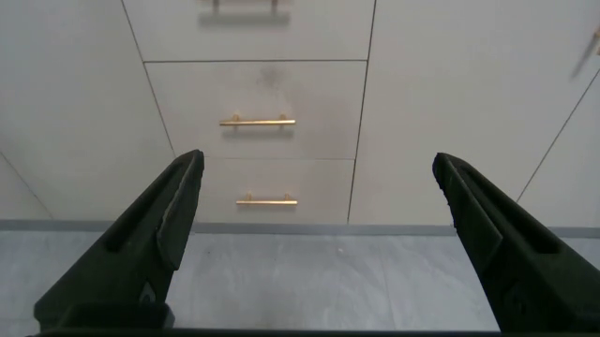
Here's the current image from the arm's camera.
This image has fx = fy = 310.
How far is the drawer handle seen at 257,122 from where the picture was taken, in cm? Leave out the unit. 65.3
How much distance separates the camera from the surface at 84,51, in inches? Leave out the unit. 22.2
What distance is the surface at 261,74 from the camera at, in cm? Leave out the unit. 59.4
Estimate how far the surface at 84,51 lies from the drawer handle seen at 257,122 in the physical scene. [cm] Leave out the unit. 34.6
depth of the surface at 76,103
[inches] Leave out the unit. 25.4
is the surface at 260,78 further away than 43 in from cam Nope.
